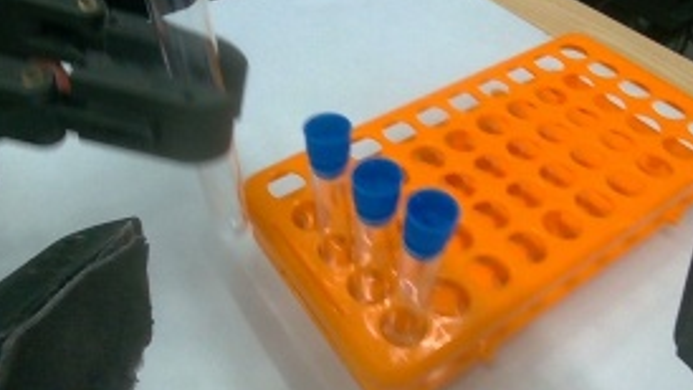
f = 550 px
Query: To end up at the test tube at x=433, y=211, should the blue cap at x=327, y=127 be nudged left or right?
(A) left (B) right
Result: (B)
Query: Select farther or closer: relative to the camera, which way must the blue cap at x=327, y=127 move to reach the orange rack at x=575, y=153?
(A) closer (B) farther
Result: (B)
Query: Which way along the image's horizontal axis does the test tube at x=433, y=211 need to go to meet the orange rack at x=575, y=153? Select left or right.
(A) right (B) left
Result: (A)
Query: To bring the blue-capped tube at x=378, y=173 to the orange rack at x=575, y=153, is the motion to the right or to the left in the image?
(A) left (B) right
Result: (B)
Query: vertically in the picture, does the blue cap at x=327, y=127 go down or up to reach the test tube at x=433, y=211?
(A) up (B) down
Result: (B)
Query: To reach the orange rack at x=575, y=153, which is stationary, would the test tube at x=433, y=211 move closer to the camera or farther from the camera?
(A) farther (B) closer
Result: (A)
